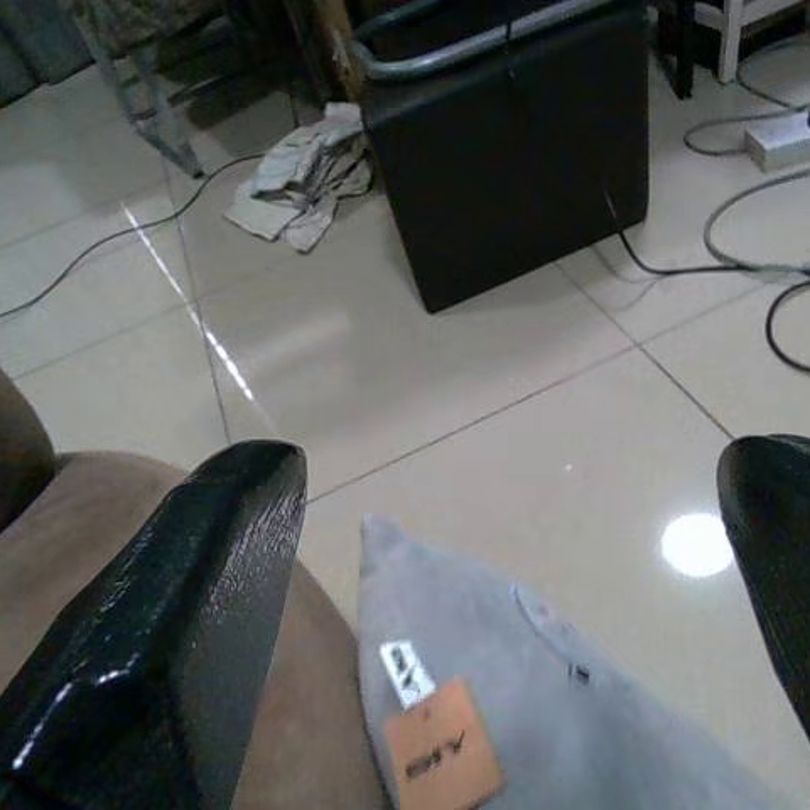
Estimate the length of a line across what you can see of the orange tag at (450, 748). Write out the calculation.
Physical size ≈ 4.1 cm
Opposite edges: (395, 769), (487, 735)
Size in pixels = √((487 - 395)² + (769 - 735)²) = 98 px
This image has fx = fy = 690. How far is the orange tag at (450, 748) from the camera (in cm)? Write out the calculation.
Distance = focal length · physical size / size in pixels = 690 · 4.1 / 98 = 28.9 cm
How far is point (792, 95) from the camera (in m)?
1.180
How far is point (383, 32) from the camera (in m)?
0.902
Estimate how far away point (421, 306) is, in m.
1.029
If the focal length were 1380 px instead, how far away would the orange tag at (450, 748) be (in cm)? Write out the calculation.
Distance = focal length · physical size / size in pixels = 1380 · 4.1 / 98 = 57.7 cm
